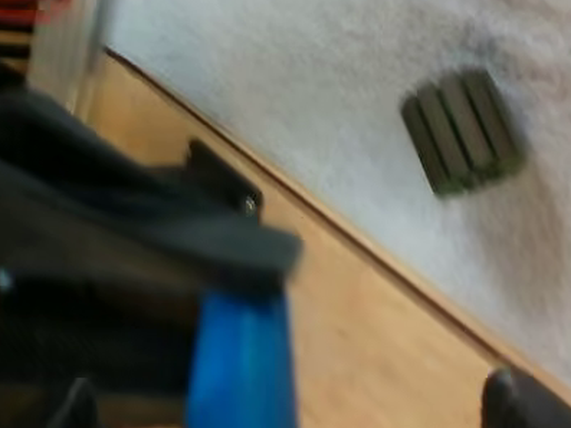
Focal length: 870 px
Operator: Where along the depth axis is the spot at pixel [419, 254], counting from the camera? No need to be exact. Spell it out.
Robot: Sixteen inches.
Operator: I want to know how far the spot at pixel [337, 287] is from the camera. No need to be exact. Spell it out.
Robot: Eighteen inches.
Operator: How far off is the blue cylinder at [242, 399] from whoever took this picture? No need to be exact. Spell it out.
Robot: Five inches.
Operator: Is the spot at pixel [528, 117] or the spot at pixel [120, 242] the nearer one?
Robot: The spot at pixel [120, 242].
Operator: The spot at pixel [259, 119] vs the spot at pixel [107, 397], which is nearer the lens?
Robot: The spot at pixel [107, 397].
Operator: I want to know how far the spot at pixel [340, 115] is from the camera. No need to be exact. Spell it out.
Robot: Eighteen inches.
